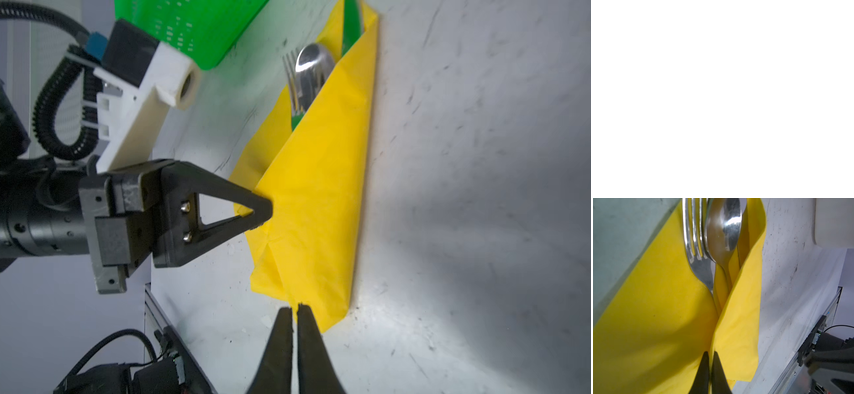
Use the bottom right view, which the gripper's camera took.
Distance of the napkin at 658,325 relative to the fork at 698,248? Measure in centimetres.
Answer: Close to 5.7 cm.
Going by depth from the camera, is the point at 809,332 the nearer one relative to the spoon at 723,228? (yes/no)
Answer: no
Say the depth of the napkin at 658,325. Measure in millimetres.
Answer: Looks like 72 mm.
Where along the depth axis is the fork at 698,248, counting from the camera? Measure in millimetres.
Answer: It's 77 mm away.
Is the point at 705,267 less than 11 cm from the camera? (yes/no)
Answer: yes
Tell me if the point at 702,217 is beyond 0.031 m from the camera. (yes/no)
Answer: yes
